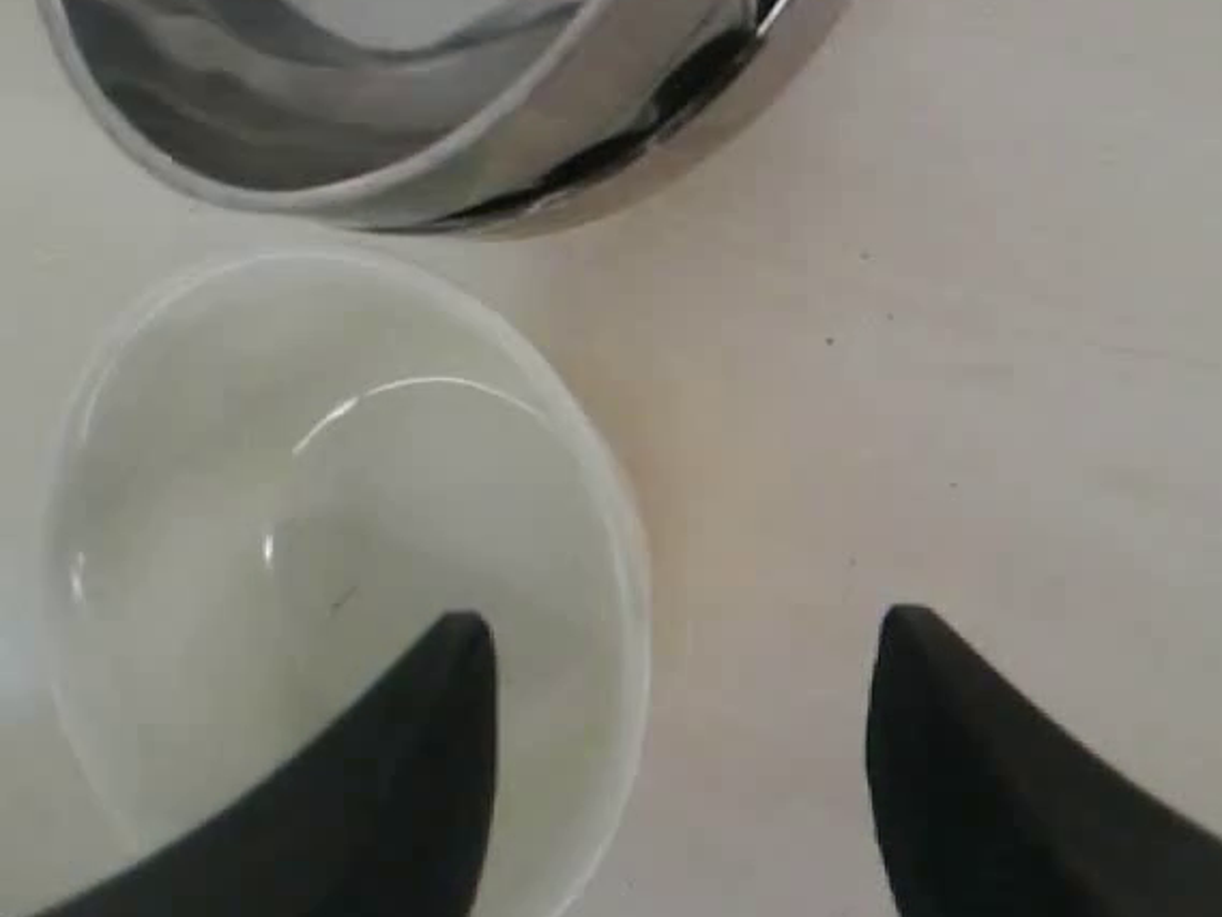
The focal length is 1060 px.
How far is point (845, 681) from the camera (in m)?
0.203
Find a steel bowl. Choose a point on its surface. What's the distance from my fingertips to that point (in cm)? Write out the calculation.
Where the fingertips would meet: pixel (679, 686), depth: about 12.0 cm
Steel bowl: pixel (636, 46), depth: about 11.9 cm
Ahead = object depth - fingertip depth = 11.9 - 12.0 = -0.1 cm
Right of the fingertips: about -0.5 cm
Down from the fingertips: about -7.2 cm
Straight-line distance = sqrt(ahead^2 + right^2 + down^2) = sqrt((-0.1)^2 + (-0.5)^2 + (-7.2)^2) = 7.2 cm
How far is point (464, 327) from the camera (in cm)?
23.0
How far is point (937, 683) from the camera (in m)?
0.097
